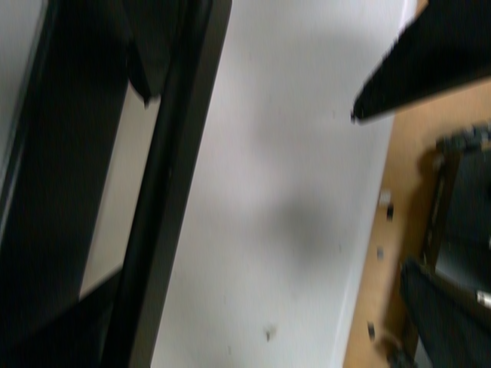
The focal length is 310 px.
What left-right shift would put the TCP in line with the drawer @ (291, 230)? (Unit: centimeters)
2.6 right

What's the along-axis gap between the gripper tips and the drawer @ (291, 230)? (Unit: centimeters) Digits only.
10.3

